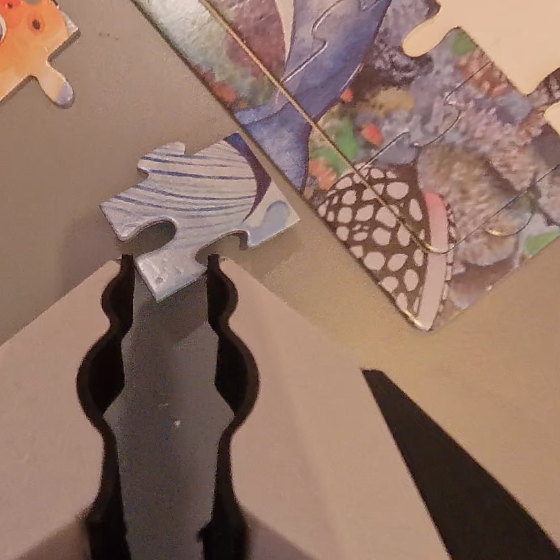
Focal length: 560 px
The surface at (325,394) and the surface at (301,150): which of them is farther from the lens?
the surface at (301,150)

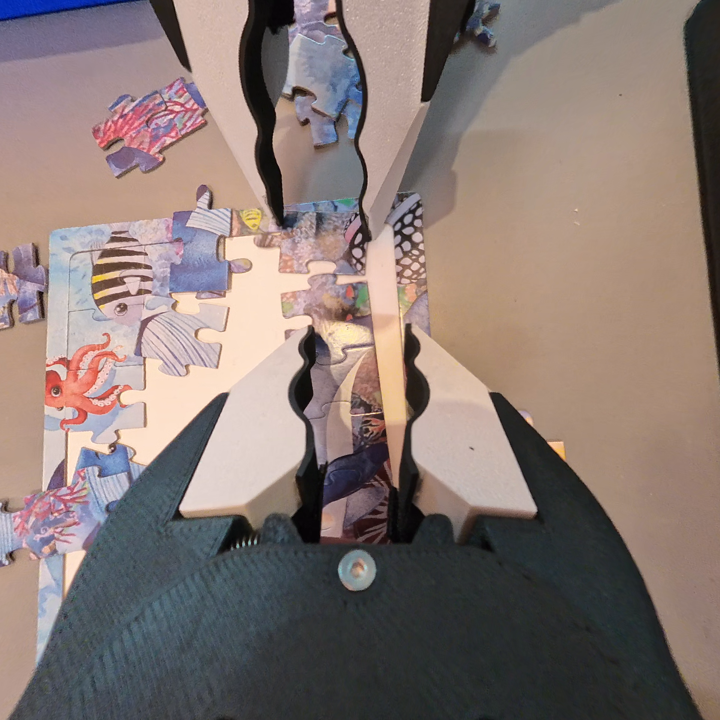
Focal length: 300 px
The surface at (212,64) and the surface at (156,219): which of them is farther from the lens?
the surface at (156,219)

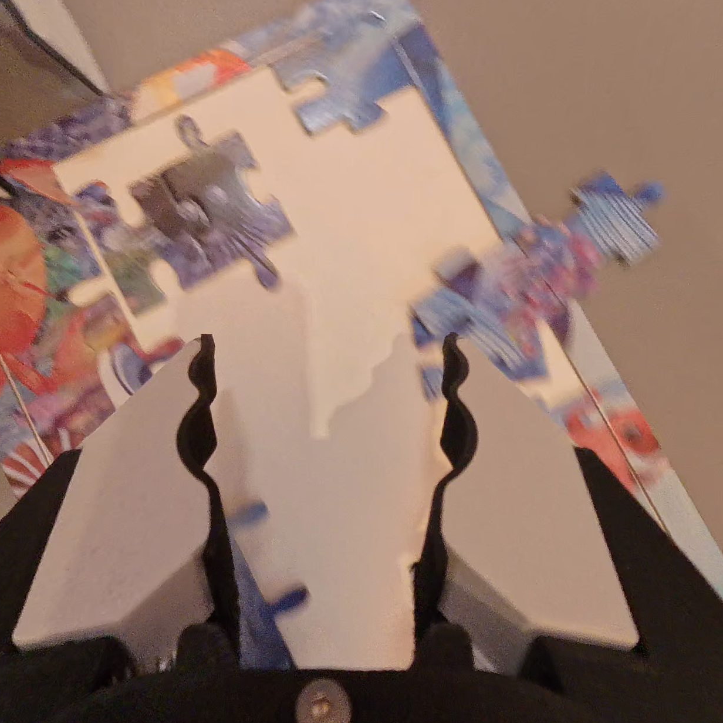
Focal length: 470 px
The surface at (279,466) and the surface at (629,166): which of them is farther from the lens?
the surface at (629,166)

